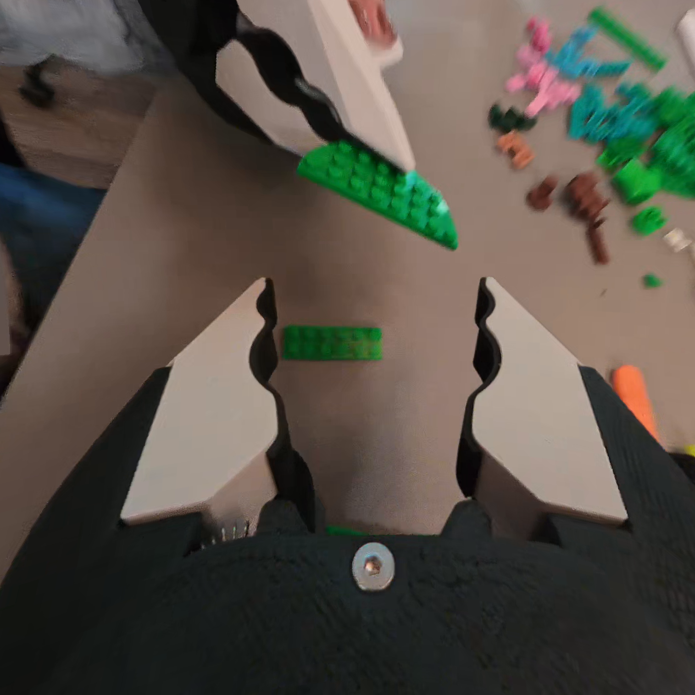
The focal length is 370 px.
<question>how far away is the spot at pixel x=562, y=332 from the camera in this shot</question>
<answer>About 8.0 in.</answer>
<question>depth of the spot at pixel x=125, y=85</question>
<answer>About 41.5 in.</answer>
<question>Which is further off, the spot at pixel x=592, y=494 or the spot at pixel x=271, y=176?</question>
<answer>The spot at pixel x=271, y=176.</answer>
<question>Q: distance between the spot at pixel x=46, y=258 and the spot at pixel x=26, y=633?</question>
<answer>About 12.8 in.</answer>
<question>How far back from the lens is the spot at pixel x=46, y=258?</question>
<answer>About 11.8 in.</answer>
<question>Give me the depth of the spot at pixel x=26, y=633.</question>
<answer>About 2.2 in.</answer>
